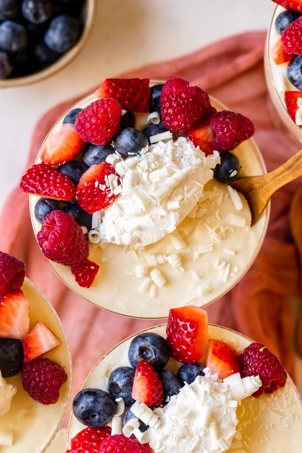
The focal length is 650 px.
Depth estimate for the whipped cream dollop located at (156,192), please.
Around 24.6 cm.
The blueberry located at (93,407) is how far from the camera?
Estimated at 24.4 cm.
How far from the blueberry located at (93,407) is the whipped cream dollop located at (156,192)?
~8.5 cm
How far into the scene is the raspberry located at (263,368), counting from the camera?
I'd estimate 24.5 cm.
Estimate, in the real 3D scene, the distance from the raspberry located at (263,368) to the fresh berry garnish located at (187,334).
Just about 3.1 cm.
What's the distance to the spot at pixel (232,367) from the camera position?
I'd estimate 24.8 cm.
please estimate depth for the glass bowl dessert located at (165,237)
Roughly 26.7 cm from the viewpoint.
